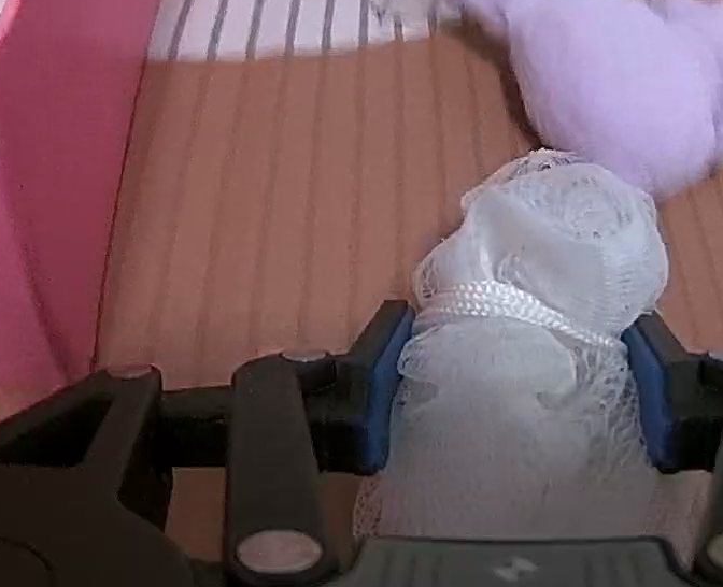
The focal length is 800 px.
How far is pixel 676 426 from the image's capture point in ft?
0.336

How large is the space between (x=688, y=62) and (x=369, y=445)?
18.2 cm

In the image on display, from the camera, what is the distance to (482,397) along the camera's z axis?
0.123 metres

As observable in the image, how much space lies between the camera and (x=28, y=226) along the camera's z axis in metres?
0.123

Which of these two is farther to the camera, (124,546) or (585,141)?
(585,141)

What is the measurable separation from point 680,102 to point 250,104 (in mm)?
130

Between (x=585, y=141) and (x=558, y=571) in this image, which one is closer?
(x=558, y=571)

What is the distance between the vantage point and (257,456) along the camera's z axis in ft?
0.282

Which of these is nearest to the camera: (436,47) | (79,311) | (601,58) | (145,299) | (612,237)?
(612,237)

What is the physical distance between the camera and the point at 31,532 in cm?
6.7

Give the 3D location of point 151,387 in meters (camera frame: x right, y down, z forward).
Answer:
(-0.027, 0.012, 0.099)

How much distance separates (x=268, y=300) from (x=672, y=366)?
0.116 meters

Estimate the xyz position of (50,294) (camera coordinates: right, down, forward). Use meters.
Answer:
(-0.058, 0.002, 0.141)

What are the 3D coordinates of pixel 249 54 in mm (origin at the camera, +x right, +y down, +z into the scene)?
(-38, -76, 251)

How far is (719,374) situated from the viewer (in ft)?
0.347

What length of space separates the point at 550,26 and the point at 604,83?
30mm

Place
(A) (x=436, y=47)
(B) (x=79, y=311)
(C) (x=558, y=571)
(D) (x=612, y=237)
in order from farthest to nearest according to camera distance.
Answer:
1. (A) (x=436, y=47)
2. (B) (x=79, y=311)
3. (D) (x=612, y=237)
4. (C) (x=558, y=571)

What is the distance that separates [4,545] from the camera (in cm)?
6.5

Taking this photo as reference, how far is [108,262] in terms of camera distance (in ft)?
0.668

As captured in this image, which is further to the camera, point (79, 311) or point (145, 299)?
point (145, 299)

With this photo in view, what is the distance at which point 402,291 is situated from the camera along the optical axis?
0.214m

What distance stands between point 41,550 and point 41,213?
7.9 cm

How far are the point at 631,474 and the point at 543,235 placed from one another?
0.041 m
